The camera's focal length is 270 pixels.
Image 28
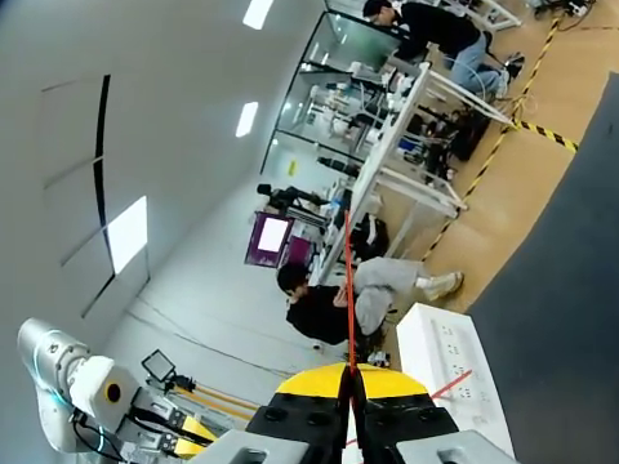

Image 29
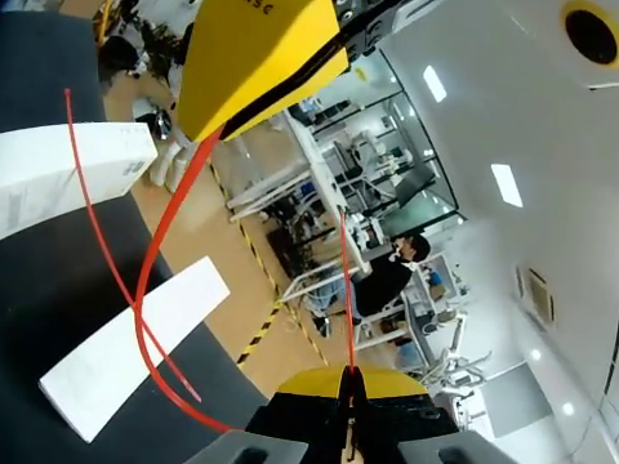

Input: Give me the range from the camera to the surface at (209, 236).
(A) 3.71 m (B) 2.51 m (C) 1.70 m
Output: (C) 1.70 m
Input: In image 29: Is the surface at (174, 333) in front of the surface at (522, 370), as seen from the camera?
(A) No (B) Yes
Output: (B) Yes
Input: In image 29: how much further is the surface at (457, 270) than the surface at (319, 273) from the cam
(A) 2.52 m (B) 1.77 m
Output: (B) 1.77 m
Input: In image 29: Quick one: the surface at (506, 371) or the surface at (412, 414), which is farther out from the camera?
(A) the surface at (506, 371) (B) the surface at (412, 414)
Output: (A) the surface at (506, 371)
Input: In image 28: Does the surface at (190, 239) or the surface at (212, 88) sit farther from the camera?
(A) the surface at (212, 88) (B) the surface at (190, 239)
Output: (B) the surface at (190, 239)
